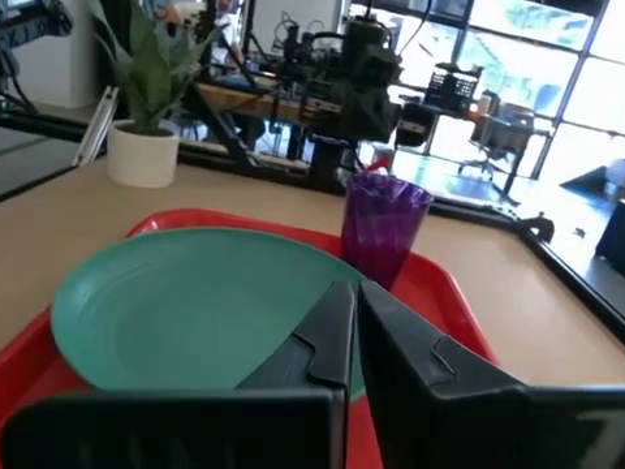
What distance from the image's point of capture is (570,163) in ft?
14.076

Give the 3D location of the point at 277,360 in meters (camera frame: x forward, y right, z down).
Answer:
(0.066, -0.005, 0.020)

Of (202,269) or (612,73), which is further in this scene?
(612,73)

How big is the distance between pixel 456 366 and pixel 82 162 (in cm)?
73.3

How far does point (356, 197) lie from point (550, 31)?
179.56 inches

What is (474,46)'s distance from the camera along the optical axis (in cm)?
408.1

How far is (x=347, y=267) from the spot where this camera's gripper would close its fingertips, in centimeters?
31.3

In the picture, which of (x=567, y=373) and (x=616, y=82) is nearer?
(x=567, y=373)

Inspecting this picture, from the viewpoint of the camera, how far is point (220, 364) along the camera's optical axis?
313 mm

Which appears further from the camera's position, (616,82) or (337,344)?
(616,82)

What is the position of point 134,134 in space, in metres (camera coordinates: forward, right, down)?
(0.592, -0.247, -0.139)

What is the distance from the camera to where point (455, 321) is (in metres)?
0.414

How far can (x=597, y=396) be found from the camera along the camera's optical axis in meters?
0.035

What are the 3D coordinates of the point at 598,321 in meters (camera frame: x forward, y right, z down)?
(0.514, 0.355, 0.108)

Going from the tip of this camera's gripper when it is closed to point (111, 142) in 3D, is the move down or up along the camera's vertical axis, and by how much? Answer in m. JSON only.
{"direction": "up", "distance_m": 0.149}

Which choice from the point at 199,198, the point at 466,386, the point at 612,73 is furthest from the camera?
the point at 612,73

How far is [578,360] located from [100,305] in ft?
1.477

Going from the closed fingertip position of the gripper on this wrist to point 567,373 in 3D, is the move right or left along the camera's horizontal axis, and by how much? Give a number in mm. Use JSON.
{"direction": "right", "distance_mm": 230}

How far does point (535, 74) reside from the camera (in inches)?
160.47

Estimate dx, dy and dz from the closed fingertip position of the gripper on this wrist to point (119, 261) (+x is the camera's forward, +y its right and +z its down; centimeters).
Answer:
(24.9, -17.5, 0.4)

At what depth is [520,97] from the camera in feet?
13.673

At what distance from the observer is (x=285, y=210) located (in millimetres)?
653

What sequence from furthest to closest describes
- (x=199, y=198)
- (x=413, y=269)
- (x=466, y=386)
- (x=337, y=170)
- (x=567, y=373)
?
(x=337, y=170), (x=199, y=198), (x=413, y=269), (x=567, y=373), (x=466, y=386)

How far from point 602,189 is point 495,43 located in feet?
5.986

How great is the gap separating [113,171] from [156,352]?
15.62 inches

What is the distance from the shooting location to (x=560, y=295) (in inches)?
22.31

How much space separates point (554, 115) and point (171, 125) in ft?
14.770
